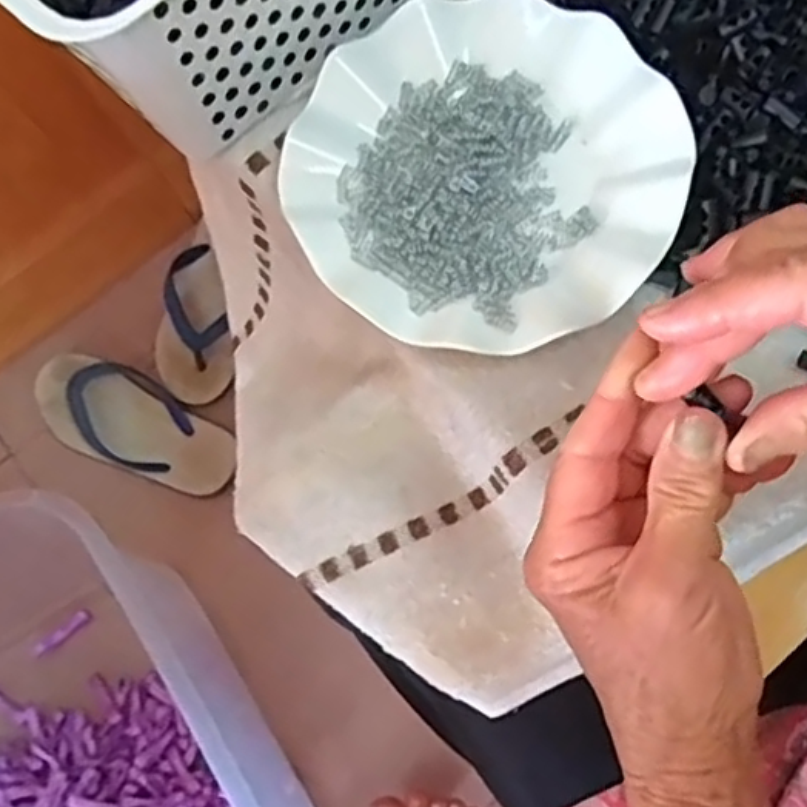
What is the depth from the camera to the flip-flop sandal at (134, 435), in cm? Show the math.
Opposite edges: (34, 383), (236, 460)
Real size across the view: about 22.7 cm
Apparent size = sqrt((236 - 34)^2 + (460 - 383)^2) = 216 px
Focal length: about 860 px
Depth = focal length * real size / apparent size = 860 * 22.7 / 216 = 90.4 cm
